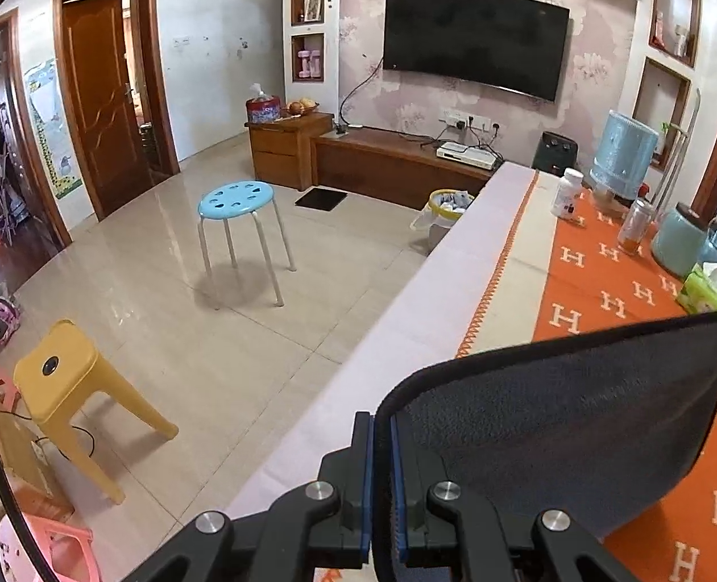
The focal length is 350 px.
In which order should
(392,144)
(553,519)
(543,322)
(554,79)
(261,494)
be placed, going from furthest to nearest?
(392,144), (554,79), (543,322), (261,494), (553,519)

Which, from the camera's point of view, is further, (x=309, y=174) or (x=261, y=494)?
(x=309, y=174)

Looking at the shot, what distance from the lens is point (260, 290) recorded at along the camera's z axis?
5.211 ft

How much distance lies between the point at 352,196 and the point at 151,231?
1.40 metres

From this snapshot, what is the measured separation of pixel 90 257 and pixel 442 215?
2.27m

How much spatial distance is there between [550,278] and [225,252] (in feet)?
5.60

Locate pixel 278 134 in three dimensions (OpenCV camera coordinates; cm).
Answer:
(-54.1, -106.2, 215.5)

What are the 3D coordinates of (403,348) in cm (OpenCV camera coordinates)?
(4.8, 6.1, 37.1)

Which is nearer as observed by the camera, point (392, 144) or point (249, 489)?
point (249, 489)

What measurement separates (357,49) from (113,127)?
2192 millimetres

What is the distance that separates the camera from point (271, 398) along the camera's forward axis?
1163mm

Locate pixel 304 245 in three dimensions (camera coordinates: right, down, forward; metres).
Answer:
(-0.289, -0.248, 1.857)

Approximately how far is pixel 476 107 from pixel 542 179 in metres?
1.44

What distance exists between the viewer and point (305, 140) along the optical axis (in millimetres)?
2166

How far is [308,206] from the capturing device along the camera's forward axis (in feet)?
7.16

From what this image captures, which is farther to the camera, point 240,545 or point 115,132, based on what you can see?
point 115,132

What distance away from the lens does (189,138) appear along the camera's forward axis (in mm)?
2882

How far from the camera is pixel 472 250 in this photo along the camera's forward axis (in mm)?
515

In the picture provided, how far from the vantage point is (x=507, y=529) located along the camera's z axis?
58 millimetres

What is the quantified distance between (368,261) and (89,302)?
1.60m

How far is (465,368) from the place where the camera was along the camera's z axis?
11.7 centimetres

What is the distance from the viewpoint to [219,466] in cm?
95.8

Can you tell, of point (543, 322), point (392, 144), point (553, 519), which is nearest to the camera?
point (553, 519)
